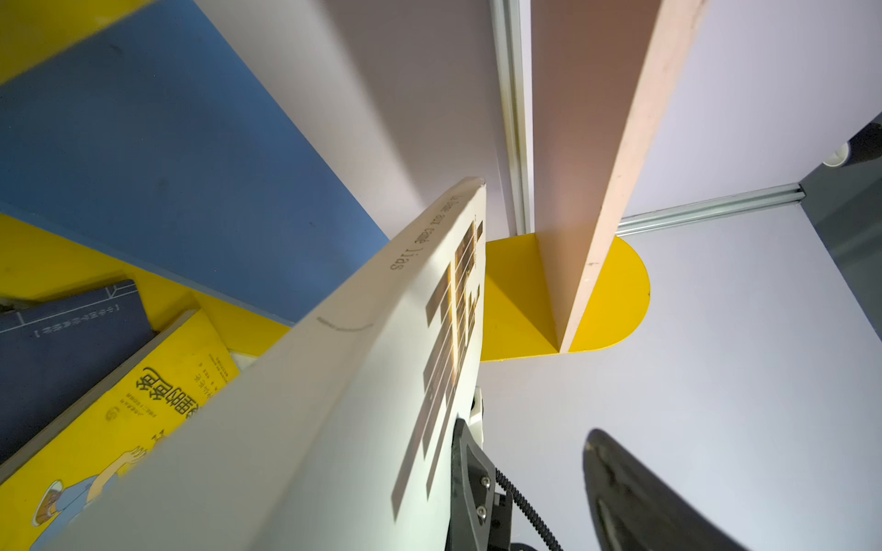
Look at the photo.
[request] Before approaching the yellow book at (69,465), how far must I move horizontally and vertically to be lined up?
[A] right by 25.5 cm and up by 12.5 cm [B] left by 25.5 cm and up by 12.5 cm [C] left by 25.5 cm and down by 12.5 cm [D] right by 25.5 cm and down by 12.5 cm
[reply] [C] left by 25.5 cm and down by 12.5 cm
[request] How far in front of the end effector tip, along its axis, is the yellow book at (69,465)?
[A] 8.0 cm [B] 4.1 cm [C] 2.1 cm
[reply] [A] 8.0 cm
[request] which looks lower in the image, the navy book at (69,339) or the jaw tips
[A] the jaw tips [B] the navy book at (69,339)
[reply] [A] the jaw tips
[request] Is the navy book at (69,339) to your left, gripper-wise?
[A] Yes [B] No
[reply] [A] Yes
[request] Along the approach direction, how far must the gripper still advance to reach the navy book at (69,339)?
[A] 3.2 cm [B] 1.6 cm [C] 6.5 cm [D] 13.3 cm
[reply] [D] 13.3 cm
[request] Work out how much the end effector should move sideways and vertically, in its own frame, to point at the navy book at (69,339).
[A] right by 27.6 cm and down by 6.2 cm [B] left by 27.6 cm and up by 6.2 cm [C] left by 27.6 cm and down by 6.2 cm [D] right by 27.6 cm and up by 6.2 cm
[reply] [C] left by 27.6 cm and down by 6.2 cm
